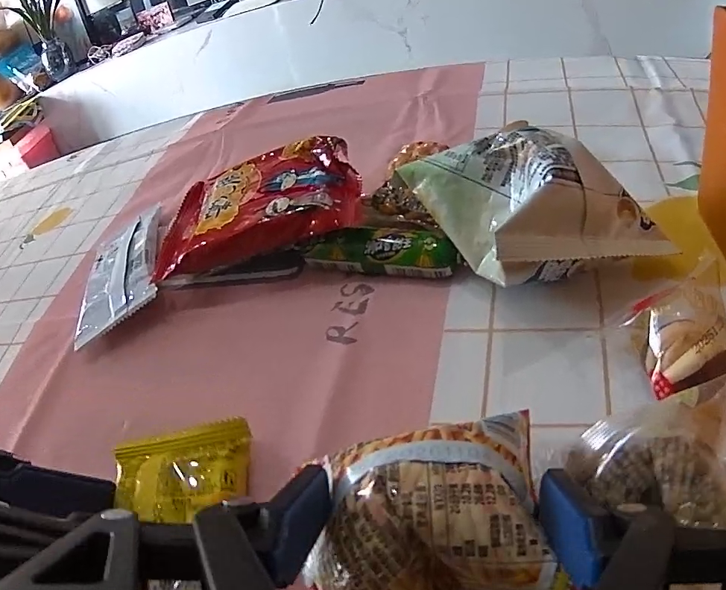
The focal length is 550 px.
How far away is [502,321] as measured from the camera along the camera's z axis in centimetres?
24.3

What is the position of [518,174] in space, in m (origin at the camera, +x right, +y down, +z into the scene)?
(0.066, -0.053, 0.231)

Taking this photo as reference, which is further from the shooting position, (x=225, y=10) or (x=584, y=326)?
(x=225, y=10)

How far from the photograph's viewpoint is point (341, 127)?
1.402ft

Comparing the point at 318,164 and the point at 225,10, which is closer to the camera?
the point at 318,164

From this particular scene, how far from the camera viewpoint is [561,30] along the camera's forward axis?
143.6cm

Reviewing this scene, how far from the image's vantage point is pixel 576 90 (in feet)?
1.297

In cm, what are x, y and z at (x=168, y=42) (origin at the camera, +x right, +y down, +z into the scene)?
(-67.7, -85.6, 168.2)

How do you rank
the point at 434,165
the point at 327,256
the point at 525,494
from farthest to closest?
the point at 327,256
the point at 434,165
the point at 525,494

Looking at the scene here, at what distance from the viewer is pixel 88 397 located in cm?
28.2

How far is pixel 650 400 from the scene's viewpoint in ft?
0.634

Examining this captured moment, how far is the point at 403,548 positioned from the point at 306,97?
1.543 ft

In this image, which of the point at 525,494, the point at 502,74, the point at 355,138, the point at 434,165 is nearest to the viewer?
the point at 525,494

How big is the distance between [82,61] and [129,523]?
239.1 centimetres

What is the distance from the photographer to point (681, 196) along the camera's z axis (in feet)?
0.911

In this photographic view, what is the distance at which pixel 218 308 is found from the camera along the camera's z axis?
0.305 meters

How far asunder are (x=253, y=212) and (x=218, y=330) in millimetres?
64

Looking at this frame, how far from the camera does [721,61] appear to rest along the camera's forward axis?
0.201 m

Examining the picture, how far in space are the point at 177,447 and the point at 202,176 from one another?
0.287m

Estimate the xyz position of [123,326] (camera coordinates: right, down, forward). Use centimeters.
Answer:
(-14.7, 1.6, 31.9)

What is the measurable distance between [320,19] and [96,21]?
1.092m

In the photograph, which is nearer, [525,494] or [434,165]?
[525,494]

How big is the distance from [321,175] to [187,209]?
98 mm
